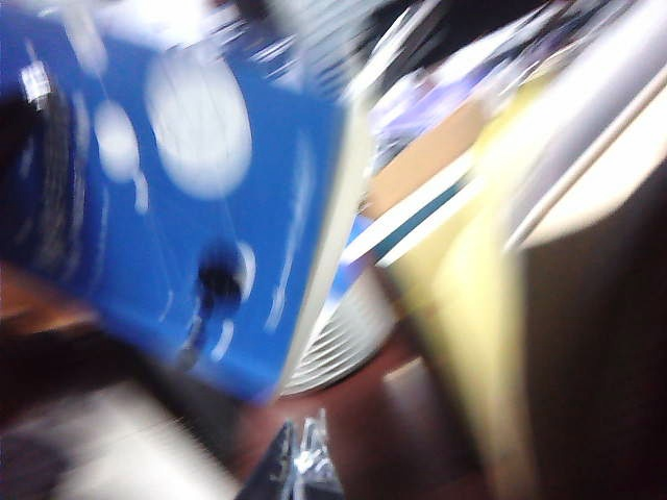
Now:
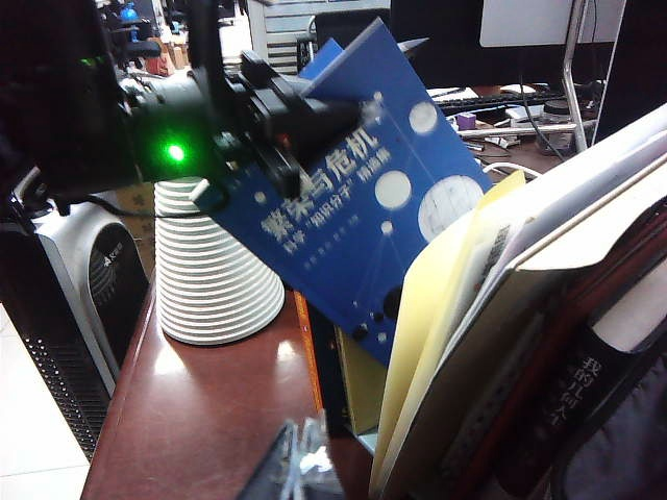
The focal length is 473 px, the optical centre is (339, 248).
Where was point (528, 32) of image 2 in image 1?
out of view
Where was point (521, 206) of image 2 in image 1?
[518, 150]
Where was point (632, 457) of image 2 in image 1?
out of view
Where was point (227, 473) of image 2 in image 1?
out of view
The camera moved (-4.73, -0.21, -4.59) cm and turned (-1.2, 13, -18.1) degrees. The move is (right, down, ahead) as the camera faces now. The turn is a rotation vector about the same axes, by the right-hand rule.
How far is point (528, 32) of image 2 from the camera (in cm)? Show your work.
Same point in image 1: out of view, so can't triangulate
Depth ≈ 96.7 cm
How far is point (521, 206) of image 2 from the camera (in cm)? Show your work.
Same point in image 1: (518, 150)
Lens distortion: small
With the camera's turn undone = (518, 150) rotated by (1.2, -13, 18.1) degrees = (426, 187)
Shift in x = 426 − 521 = -95 px
Pixels from centre = 426 − 339 = 87 px
Depth = (focal length × move right − pixels from centre × move ahead) ÷ shift = (473 × (-4.73) − 87 × (-4.59)) ÷ (-95) = (-2237.29 − (-399.33)) ÷ (-95) = -1837.96 ÷ (-95) = 19.3 cm
